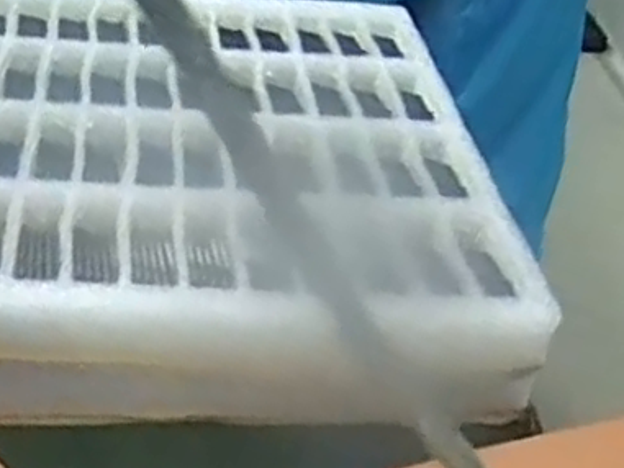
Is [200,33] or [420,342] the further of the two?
[200,33]

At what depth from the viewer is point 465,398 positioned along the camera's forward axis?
464 millimetres

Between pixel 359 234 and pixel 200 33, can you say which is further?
pixel 200 33

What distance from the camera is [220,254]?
45.9 cm

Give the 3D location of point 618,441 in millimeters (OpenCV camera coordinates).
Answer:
(108, 73, 381)

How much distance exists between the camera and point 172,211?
0.482 meters

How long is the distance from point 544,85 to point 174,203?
653 mm

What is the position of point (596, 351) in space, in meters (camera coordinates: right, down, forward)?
(0.419, 0.173, 1.582)

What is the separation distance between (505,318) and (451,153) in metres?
0.127

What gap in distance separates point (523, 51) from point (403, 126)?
504 mm

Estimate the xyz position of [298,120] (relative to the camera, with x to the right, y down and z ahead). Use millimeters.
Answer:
(-7, -61, 556)

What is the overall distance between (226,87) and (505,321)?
0.221 metres

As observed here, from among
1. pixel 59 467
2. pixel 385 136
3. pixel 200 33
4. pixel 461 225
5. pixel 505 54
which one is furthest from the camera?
pixel 505 54

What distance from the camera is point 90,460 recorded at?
442 mm

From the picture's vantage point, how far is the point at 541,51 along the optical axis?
3.384 ft

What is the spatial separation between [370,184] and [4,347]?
7.84 inches

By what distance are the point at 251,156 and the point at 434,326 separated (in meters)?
0.137

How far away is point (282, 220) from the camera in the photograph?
0.487 m

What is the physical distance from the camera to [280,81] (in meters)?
0.593

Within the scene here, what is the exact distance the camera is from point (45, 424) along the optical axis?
1.415 ft

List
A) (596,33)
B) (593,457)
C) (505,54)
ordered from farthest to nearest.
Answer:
(596,33)
(505,54)
(593,457)

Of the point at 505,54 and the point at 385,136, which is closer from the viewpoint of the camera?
the point at 385,136

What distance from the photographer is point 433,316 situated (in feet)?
1.468
